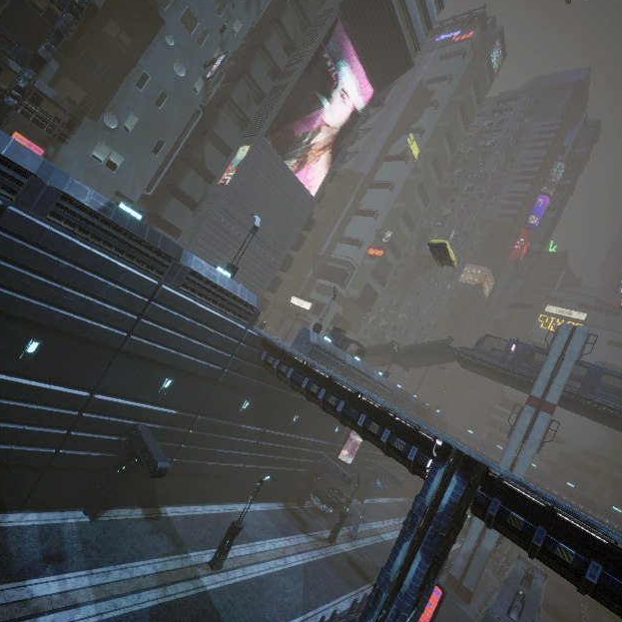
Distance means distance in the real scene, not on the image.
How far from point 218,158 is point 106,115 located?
9374 mm

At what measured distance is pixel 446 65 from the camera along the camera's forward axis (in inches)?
2413

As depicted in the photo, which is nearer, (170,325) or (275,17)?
(170,325)

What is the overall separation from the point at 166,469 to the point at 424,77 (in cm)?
7813

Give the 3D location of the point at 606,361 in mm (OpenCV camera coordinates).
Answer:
(73890, 12768, 80113)

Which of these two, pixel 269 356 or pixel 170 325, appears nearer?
pixel 170 325

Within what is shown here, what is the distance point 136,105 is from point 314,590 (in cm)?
3465

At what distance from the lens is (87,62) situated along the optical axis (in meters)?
24.2

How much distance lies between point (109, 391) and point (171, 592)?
31.4 ft

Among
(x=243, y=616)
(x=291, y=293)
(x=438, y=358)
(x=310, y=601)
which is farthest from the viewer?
(x=291, y=293)

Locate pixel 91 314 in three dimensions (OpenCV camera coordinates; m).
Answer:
(-9.57, 0.18, 13.88)

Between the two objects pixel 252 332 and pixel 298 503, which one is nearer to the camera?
pixel 252 332

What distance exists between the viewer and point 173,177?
2753 centimetres

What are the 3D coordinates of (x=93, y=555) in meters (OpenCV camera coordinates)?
(-9.70, 10.90, 14.10)

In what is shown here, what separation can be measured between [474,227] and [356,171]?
3115cm

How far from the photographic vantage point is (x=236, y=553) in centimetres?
1886

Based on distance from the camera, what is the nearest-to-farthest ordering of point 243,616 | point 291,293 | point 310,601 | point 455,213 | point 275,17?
1. point 243,616
2. point 310,601
3. point 275,17
4. point 291,293
5. point 455,213

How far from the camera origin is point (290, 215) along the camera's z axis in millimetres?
33261

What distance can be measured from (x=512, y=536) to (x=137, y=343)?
1706 cm

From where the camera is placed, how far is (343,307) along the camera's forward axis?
57286 mm

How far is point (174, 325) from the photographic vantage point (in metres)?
16.6

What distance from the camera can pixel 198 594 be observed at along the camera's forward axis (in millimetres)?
14982

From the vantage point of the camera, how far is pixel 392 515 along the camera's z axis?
38.9 m
